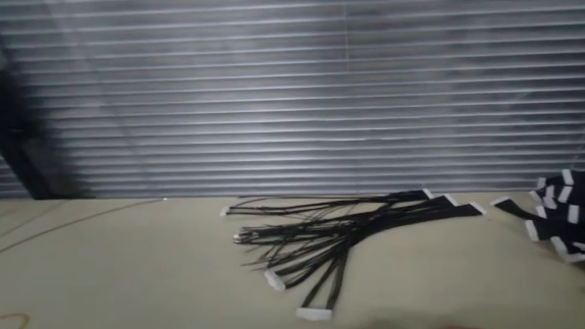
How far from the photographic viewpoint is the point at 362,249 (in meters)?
0.374

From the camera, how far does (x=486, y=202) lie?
441 millimetres

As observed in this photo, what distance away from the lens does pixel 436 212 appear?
17.00 inches

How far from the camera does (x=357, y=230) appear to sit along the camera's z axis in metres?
0.416

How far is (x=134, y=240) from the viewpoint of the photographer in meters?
0.456

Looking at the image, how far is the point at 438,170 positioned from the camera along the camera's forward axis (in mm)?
524

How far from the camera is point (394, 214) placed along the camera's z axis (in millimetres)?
441

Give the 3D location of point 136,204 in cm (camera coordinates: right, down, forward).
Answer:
(-24.2, 8.6, 57.0)

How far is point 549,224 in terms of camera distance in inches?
13.46

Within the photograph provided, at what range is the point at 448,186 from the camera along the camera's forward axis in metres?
0.493
